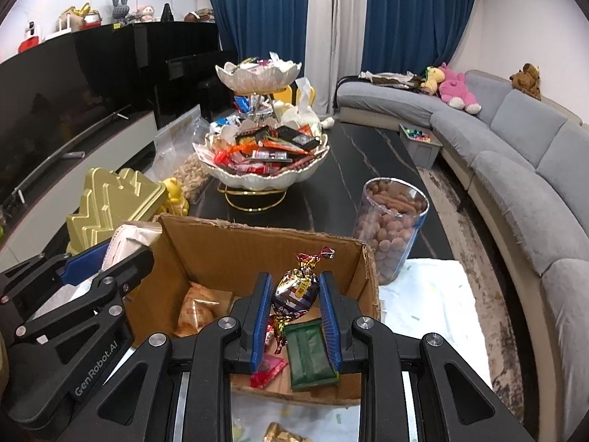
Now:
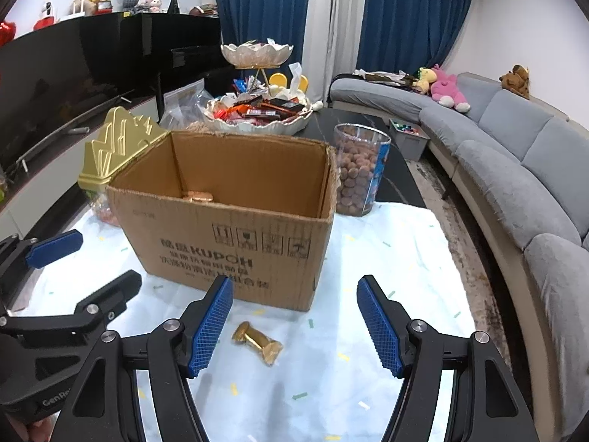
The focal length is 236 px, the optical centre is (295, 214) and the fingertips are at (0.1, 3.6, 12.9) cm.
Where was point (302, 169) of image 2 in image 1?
[331, 263]
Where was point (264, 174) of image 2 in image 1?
[283, 268]
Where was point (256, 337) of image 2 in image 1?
[286, 437]
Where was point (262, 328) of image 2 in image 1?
[291, 427]
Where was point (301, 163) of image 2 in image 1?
[331, 259]
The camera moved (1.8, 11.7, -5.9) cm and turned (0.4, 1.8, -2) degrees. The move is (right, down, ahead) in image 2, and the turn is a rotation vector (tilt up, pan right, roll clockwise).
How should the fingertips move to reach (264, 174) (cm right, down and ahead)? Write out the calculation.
In image 1: (283, 268)
Lens distortion: small
Without the rotation = (283, 268) rotated by (-0.4, -1.8, 2) degrees = (274, 269)
Disparity in y = 269 - 174 = 95 px
Pixels from centre = 269 - 214 = 55 px
Depth = (focal length · move down - pixels from centre · move ahead) / disparity = (236 · 11.7 - 55 · (-5.9)) / 95 = (2761.2 - (-324.5)) / 95 = 3085.7 / 95 = 32.5 cm
Right of the camera = (x - centre x) · depth / focal length = (264 - 295) · 32.5 / 236 = -4.3 cm
Down from the camera = (y - centre y) · depth / focal length = (174 - 214) · 32.5 / 236 = -5.5 cm
From the fingertips = (right, down, depth) - fingertips = (-4.3, -5.5, 32.5) - (0.1, 3.6, 12.9) = (-4.4, -9.1, 19.6) cm
Would the fingertips close on that exact spot? no
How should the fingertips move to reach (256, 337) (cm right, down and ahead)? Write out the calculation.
In image 1: (286, 437)
Lens distortion: too large to triangulate
Estimated depth ≈ 22.7 cm
Right of the camera ≈ -4.1 cm
Down from the camera ≈ 13.3 cm
From the fingertips = (right, down, depth) - fingertips = (-4.1, 13.3, 22.7) - (0.1, 3.6, 12.9) = (-4.2, 9.7, 9.8) cm
Would the fingertips close on that exact spot? no
